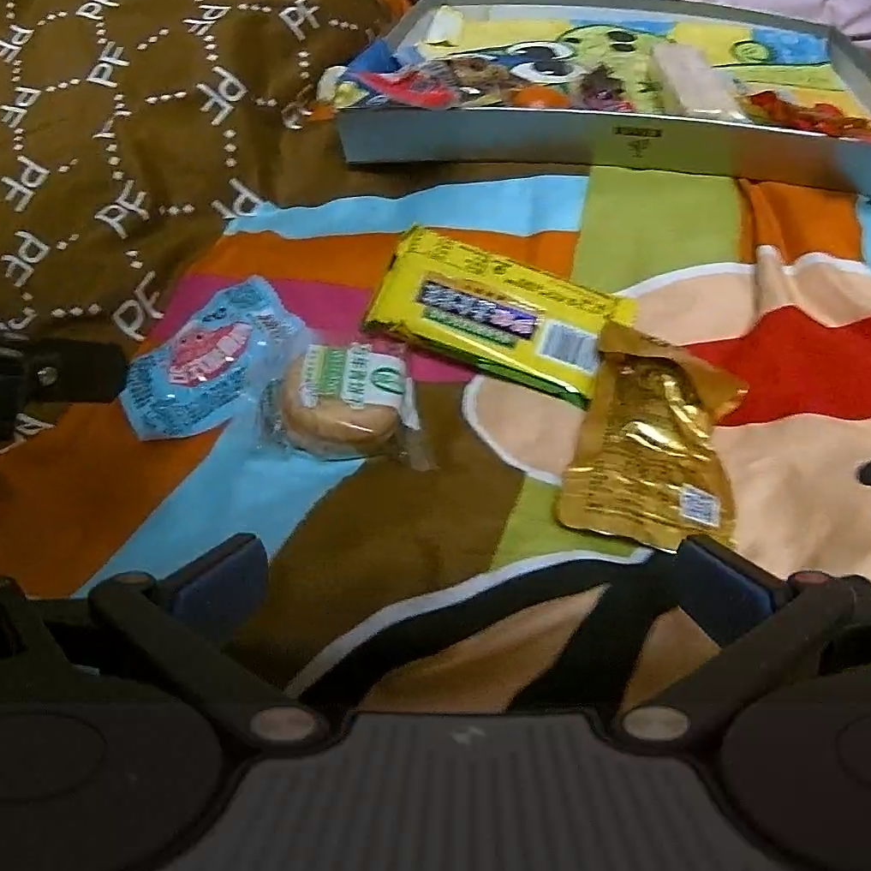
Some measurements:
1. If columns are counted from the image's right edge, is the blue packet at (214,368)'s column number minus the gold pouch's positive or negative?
Positive
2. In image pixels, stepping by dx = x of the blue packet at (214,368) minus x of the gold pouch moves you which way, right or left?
Left
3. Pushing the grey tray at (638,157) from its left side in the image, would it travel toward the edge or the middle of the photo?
The edge
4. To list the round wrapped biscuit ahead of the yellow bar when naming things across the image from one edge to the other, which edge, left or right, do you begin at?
Left
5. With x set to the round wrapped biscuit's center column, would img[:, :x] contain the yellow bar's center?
No
